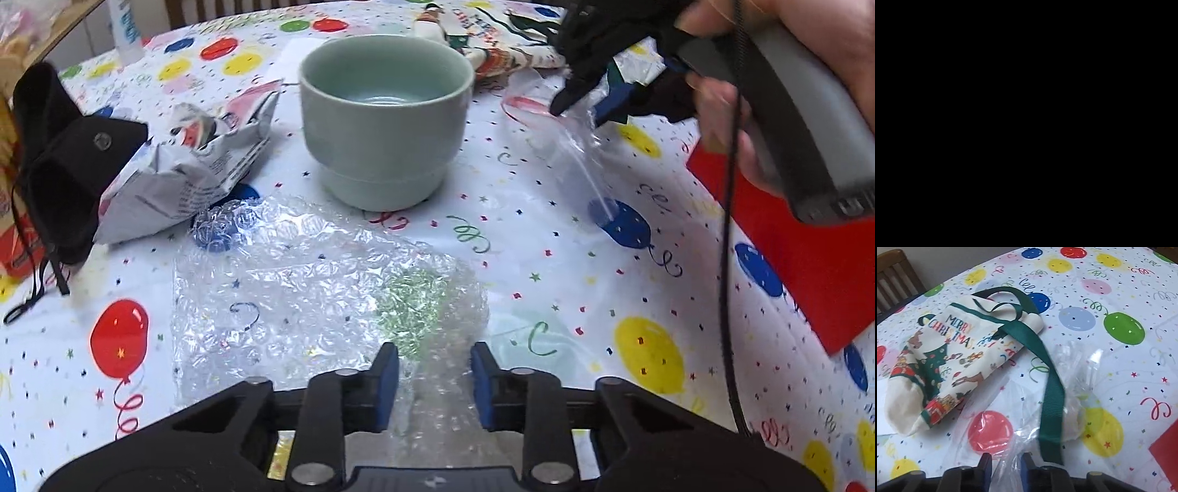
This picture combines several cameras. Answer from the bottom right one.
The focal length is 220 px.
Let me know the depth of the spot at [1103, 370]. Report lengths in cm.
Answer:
About 21.2 centimetres.
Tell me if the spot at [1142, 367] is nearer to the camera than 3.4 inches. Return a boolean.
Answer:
False
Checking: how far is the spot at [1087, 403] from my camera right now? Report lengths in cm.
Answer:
About 19.6 centimetres.
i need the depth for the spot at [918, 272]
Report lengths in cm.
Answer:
About 90.0 centimetres.
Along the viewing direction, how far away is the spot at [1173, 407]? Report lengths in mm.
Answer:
About 176 millimetres.
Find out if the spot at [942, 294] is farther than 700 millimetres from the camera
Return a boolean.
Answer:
False
